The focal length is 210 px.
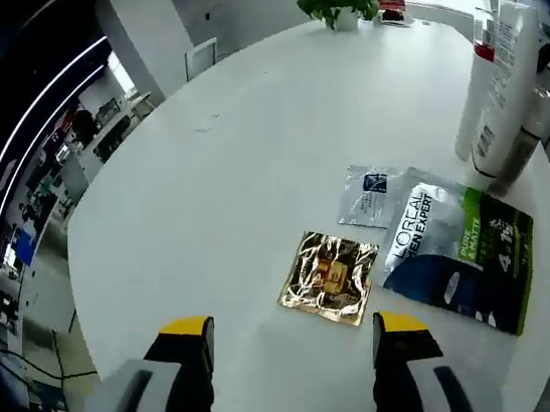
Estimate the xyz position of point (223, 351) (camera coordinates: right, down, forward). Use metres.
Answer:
(-0.044, 0.115, 0.138)

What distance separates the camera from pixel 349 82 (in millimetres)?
311

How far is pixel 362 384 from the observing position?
94 millimetres

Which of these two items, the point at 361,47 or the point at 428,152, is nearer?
the point at 428,152

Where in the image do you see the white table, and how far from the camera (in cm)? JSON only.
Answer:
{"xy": [217, 159], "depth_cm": 28.9}

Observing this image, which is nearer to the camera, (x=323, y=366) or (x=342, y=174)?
(x=323, y=366)

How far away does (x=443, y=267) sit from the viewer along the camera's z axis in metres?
0.114

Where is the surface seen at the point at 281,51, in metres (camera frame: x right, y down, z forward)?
(0.008, -0.541, 0.602)

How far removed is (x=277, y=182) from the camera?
0.727ft

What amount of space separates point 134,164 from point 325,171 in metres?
0.468

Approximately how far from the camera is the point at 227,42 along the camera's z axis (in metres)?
2.371

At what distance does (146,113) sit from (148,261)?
3.213 meters

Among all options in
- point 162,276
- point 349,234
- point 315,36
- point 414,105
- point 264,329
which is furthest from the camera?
point 315,36

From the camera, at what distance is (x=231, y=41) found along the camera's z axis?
7.681 feet

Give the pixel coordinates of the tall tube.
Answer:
[509, 68]

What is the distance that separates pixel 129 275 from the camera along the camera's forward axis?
0.740ft

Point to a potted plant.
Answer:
[340, 0]

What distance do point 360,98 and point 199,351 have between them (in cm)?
33.7

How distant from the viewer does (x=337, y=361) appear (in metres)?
0.110
